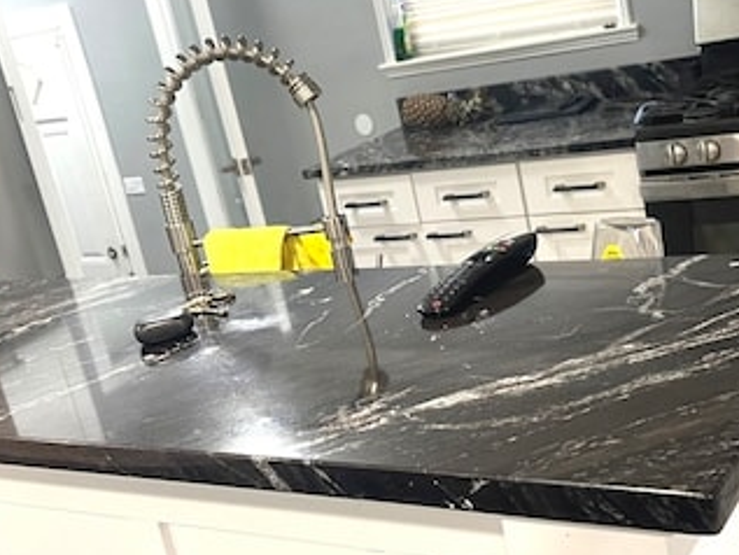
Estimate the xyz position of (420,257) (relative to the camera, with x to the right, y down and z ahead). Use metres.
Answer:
(0.17, -0.07, 3.99)

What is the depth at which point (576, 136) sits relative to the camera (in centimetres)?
362

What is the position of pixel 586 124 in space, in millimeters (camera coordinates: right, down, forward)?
(694, -487, 3770)

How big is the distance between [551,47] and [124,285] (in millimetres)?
2704

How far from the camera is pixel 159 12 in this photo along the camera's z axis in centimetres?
464

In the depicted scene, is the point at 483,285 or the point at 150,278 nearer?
the point at 483,285

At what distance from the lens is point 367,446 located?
3.07ft

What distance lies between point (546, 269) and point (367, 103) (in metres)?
3.32

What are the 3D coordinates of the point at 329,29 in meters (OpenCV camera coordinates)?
(-0.15, -0.95, 4.60)

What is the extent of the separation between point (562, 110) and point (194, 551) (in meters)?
3.06

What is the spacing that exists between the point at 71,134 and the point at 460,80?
198 cm

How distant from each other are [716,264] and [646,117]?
223cm

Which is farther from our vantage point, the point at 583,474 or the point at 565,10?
the point at 565,10

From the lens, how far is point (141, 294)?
5.50 feet

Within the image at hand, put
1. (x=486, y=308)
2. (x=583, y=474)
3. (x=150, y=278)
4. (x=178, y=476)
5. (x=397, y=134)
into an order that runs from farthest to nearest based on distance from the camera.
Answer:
(x=397, y=134) > (x=150, y=278) > (x=486, y=308) > (x=178, y=476) > (x=583, y=474)

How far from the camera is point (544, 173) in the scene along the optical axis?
3.63 metres

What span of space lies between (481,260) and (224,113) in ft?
11.4

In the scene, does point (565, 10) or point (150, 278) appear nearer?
point (150, 278)

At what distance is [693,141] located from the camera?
10.7 ft

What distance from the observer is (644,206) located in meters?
3.46

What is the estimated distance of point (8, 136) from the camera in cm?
378

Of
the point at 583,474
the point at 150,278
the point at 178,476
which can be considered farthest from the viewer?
the point at 150,278

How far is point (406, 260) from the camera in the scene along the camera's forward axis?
402cm
